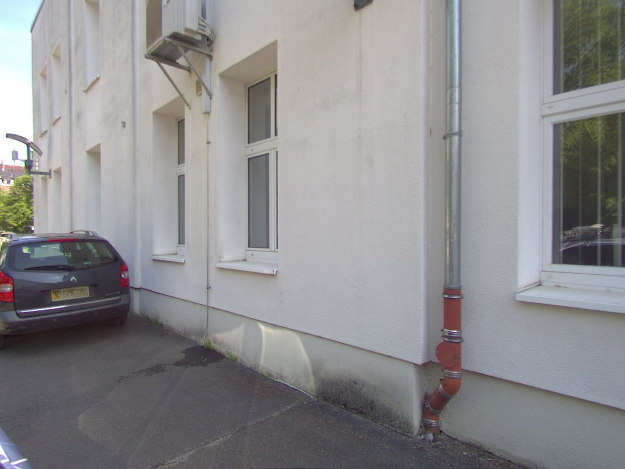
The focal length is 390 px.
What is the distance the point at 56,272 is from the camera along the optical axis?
4655 mm

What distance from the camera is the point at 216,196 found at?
468 centimetres

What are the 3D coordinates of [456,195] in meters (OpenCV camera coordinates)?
(1.00, -0.26, 2.75)

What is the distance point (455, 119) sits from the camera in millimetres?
2748

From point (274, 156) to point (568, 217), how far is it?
2914mm

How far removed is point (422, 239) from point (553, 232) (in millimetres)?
829

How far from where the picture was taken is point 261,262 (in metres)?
4.70

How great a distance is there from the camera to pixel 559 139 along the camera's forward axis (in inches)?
103

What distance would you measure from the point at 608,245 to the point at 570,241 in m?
0.25

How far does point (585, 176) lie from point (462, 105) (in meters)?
1.02

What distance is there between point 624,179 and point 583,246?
50 centimetres

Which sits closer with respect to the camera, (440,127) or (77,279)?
(440,127)

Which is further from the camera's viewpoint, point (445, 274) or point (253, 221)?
point (253, 221)

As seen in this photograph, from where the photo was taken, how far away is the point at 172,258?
633cm

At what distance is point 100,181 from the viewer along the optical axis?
913cm

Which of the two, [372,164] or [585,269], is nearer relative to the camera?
[585,269]

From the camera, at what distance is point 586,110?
2.57m

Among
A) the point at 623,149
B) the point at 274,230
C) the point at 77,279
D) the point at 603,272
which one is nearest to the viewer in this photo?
the point at 603,272

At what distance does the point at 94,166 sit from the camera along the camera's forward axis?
9.05 metres

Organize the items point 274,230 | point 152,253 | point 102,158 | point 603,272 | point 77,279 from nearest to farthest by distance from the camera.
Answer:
point 603,272 < point 274,230 < point 77,279 < point 152,253 < point 102,158

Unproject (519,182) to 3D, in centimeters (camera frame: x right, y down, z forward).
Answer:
(127, -31, 244)

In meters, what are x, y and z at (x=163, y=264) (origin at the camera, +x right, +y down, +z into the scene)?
(-2.24, 0.44, 5.77)

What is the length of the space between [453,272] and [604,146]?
1.22 meters
